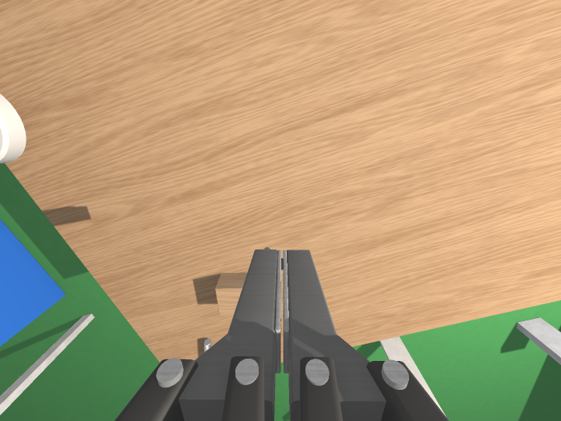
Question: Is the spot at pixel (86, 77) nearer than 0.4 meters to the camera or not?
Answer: Yes.

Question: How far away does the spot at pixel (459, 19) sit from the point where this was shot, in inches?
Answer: 8.4 inches.

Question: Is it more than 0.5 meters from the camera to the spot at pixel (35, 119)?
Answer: No.

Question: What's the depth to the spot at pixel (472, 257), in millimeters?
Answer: 315 millimeters.

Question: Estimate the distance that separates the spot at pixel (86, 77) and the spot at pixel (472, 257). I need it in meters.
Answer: 0.543 meters.

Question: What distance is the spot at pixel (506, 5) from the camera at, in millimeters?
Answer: 209 millimeters.

